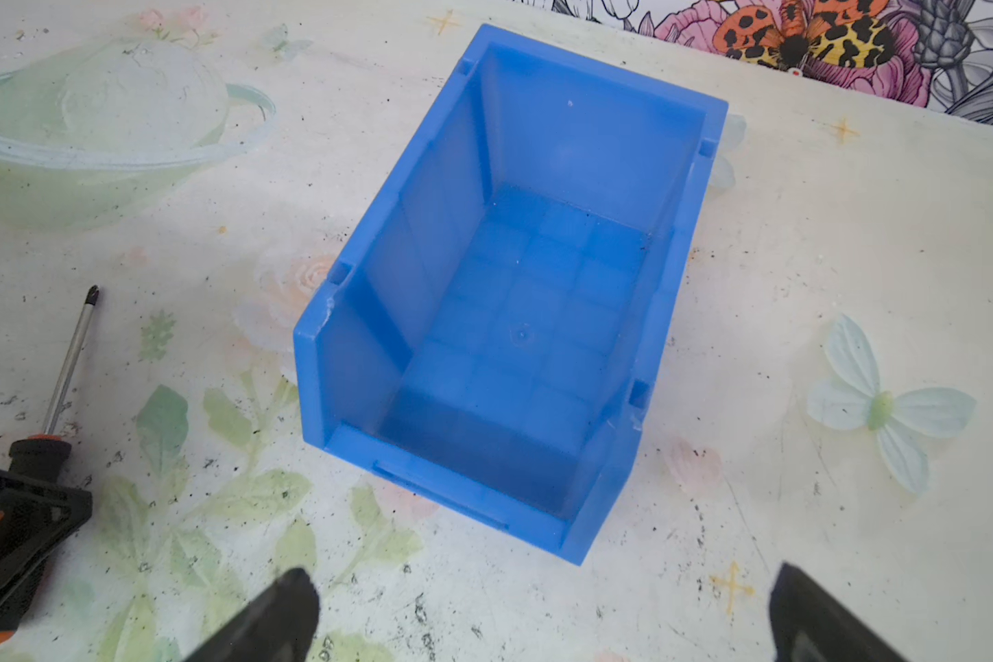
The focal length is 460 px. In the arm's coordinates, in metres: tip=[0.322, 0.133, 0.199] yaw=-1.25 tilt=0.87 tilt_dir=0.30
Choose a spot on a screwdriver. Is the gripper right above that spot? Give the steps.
Screwdriver: pixel (40, 455)
Going straight down, the gripper lands at: (529, 556)
Error right in the picture ≈ -0.280 m
Error up in the picture ≈ 0.053 m
Picture right, in the arm's axes = (cos(yaw), sin(yaw)) = (cos(-1.25), sin(-1.25)) = (0.315, -0.949)
Picture up, in the arm's axes = (-sin(yaw), cos(yaw)) = (0.949, 0.315)
Move = error right × picture right + error up × picture up = -0.280 × (0.315, -0.949) + 0.053 × (0.949, 0.315) = (-0.038, 0.282) m
New position = tip + move = (0.322, 0.133) + (-0.038, 0.282) = (0.284, 0.415) m
Length of the move = √((-0.038)² + 0.282²) = 0.285 m
Lined up (within 0.02 m)? 0.285 ≥ 0.02, so no
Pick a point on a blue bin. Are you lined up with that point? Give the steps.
Blue bin: pixel (483, 329)
Going straight down, the gripper lands at: (529, 556)
Error right in the picture ≈ -0.033 m
Error up in the picture ≈ 0.133 m
Picture right, in the arm's axes = (cos(yaw), sin(yaw)) = (cos(-1.25), sin(-1.25)) = (0.315, -0.949)
Picture up, in the arm's axes = (-sin(yaw), cos(yaw)) = (0.949, 0.315)
Move = error right × picture right + error up × picture up = -0.033 × (0.315, -0.949) + 0.133 × (0.949, 0.315) = (0.116, 0.073) m
New position = tip + move = (0.322, 0.133) + (0.116, 0.073) = (0.438, 0.206) m
Length of the move = √(0.116² + 0.073²) = 0.137 m
Lined up (within 0.02 m)? 0.137 ≥ 0.02, so no
